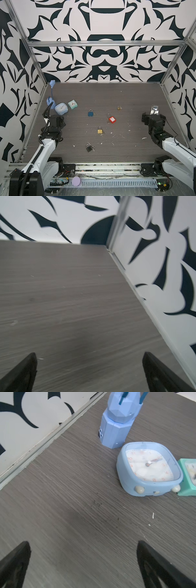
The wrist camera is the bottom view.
Question: How much reach is still needed along the approach axis to get level with the light blue clock at pixel column 148, row 468? (in mm) Roughly is fine. Format: JSON
Answer: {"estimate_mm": 108}

Question: Distance from the jaw tips to the blue stand at pixel column 116, row 426 along the approach axis? (in mm) Roughly is fine. Format: JSON
Answer: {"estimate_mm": 157}

Question: What left-right and up-down translation of the end effector aligns it with the light blue clock at pixel column 148, row 468, leaving depth alone? (in mm) Roughly is fine. Format: JSON Use signs: + is left and down.
Answer: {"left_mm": -110, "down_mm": -31}

